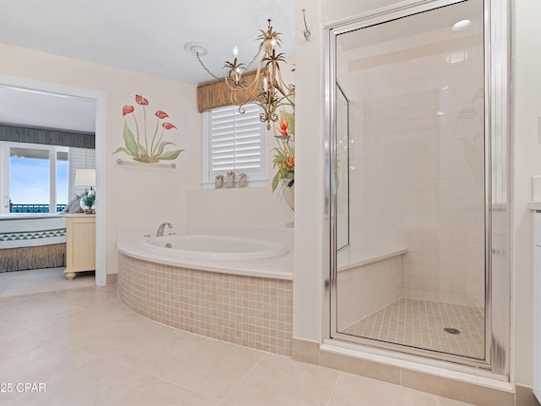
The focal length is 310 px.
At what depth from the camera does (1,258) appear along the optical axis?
3.97 meters

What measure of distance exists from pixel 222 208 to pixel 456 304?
249 cm

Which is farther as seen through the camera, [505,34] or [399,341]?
[399,341]

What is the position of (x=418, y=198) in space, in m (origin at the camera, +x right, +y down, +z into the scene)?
(0.95, -0.03, 1.96)

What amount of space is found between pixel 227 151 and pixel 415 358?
292cm

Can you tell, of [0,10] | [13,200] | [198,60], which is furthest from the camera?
[13,200]

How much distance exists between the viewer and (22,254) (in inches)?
161

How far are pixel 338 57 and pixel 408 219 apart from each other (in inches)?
43.4

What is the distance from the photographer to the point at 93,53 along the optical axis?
3.10 m

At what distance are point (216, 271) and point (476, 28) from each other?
1809 mm

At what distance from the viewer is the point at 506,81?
1222 mm

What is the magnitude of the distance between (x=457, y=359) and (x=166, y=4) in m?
2.88

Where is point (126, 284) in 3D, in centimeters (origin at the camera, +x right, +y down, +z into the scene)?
(-115, 66, 256)

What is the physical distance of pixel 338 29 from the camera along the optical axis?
5.22 ft

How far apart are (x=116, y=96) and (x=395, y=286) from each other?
10.8 feet

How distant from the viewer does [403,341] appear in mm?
1520

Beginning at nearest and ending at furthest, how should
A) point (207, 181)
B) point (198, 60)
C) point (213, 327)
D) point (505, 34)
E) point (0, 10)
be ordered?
point (505, 34) → point (213, 327) → point (0, 10) → point (198, 60) → point (207, 181)

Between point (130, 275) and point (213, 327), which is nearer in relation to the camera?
point (213, 327)

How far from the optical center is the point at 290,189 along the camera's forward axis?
8.72ft

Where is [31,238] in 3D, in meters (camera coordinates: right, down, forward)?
(-3.08, 0.46, 4.15)

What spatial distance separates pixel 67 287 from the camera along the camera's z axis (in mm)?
3244

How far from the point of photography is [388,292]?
197 centimetres

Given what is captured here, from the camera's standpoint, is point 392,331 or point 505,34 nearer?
point 505,34
